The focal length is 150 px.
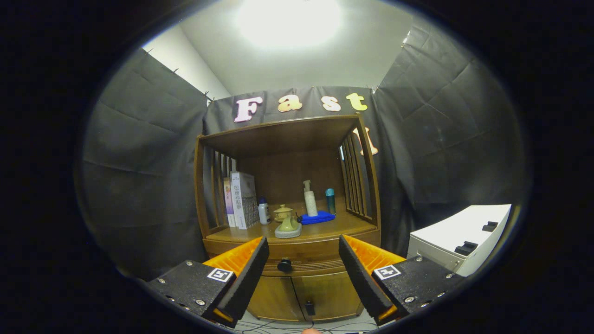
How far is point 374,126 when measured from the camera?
4.197 feet

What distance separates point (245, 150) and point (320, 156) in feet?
1.193

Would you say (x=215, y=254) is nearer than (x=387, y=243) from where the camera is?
Yes

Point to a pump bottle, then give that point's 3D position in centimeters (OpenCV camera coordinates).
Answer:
(310,199), at (3.8, 13.0, 64.2)

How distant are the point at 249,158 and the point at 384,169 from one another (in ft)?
3.571

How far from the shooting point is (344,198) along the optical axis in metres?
0.722

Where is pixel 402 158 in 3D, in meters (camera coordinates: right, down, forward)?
(0.804, -0.131, 1.013)

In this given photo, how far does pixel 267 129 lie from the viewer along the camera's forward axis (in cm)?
46.0

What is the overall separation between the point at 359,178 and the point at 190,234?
1.065 m

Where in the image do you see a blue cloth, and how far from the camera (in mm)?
(318, 218), 553 mm

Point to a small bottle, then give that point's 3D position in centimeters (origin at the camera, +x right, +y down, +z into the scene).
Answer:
(264,211), at (-15.0, 17.7, 58.6)

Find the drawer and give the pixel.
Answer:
(297, 260)

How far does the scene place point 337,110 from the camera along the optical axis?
1378mm

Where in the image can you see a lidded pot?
(283, 213)

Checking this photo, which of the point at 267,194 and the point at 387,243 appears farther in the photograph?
the point at 387,243

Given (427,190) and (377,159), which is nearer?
(427,190)

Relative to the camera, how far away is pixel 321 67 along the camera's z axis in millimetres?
1929

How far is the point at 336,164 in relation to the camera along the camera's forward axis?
749 millimetres

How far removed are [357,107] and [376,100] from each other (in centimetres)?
27.3

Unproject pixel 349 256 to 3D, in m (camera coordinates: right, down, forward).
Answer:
(0.041, 0.082, 0.108)

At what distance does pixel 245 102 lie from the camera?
54.57 inches

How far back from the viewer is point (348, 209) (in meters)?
0.661

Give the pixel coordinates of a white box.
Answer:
(464, 236)
